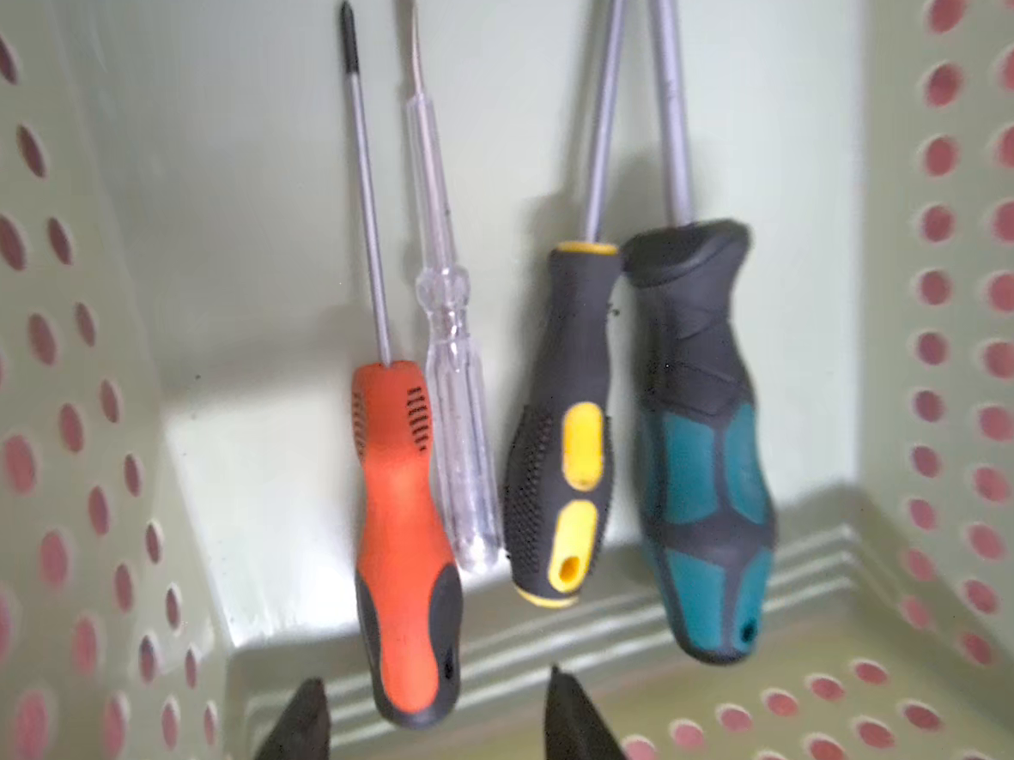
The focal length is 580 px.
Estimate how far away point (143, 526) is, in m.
0.12
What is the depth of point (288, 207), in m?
0.14
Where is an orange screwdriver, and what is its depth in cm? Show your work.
Pixel: (406, 558)
Endpoints: (343, 1), (424, 726)
Size in pixels = √((424 − 343)² + (726 − 1)²) = 730 px
Real size ≈ 15.8 cm
Depth = focal length × real size / size in pixels = 580 × 15.8 / 730 = 12.6 cm
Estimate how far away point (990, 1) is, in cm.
12.1
